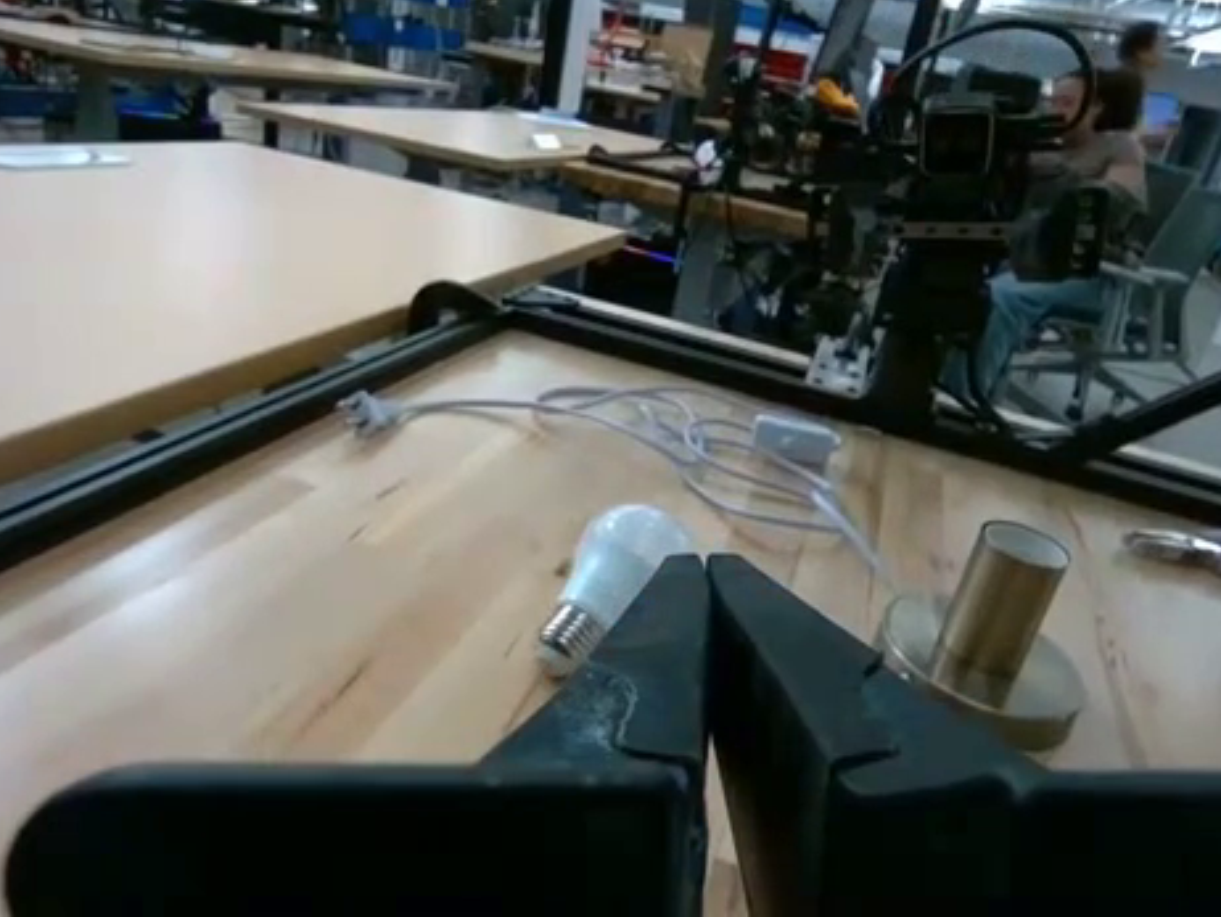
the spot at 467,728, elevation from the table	0 inches
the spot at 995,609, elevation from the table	2 inches
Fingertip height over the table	7 inches
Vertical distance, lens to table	10 inches
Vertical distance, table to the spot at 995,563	3 inches
